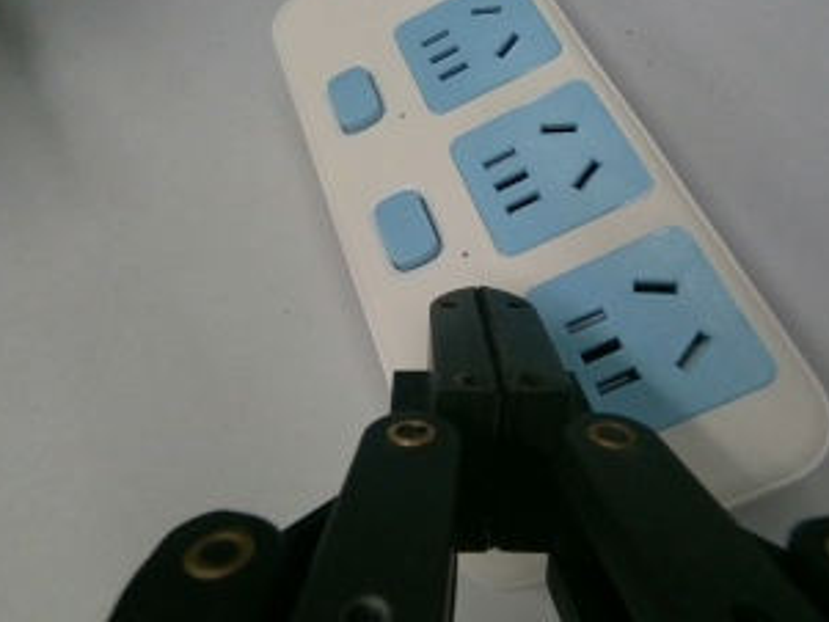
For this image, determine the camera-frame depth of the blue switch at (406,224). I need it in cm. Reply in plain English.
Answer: Somewhere near 13.2 cm.
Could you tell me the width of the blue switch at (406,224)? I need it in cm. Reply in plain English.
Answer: Somewhere near 1.1 cm.
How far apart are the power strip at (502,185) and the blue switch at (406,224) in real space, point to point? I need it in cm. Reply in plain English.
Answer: Looks like 2.3 cm.
